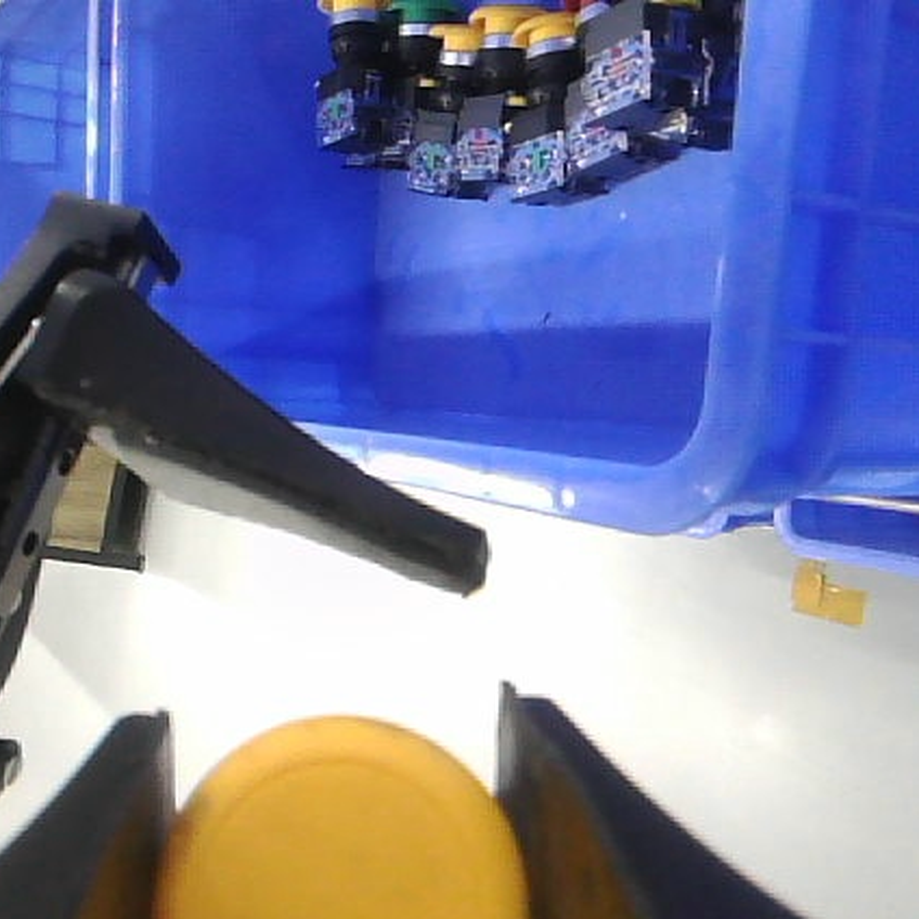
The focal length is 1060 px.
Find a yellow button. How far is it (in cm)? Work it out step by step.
Position in the image: (339, 900)
Endpoints: (161, 878), (523, 878)
Span in the image = 523 − 161 = 362 px
True span ≈ 3.2 cm
Depth = focal length × true span ÷ span in the image = 1060 × 3.2 ÷ 362 = 9.4 cm
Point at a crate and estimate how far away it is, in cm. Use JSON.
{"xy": [729, 337], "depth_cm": 19.8}
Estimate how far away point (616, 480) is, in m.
0.22
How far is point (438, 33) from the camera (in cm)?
49.3
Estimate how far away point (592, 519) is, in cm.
22.5
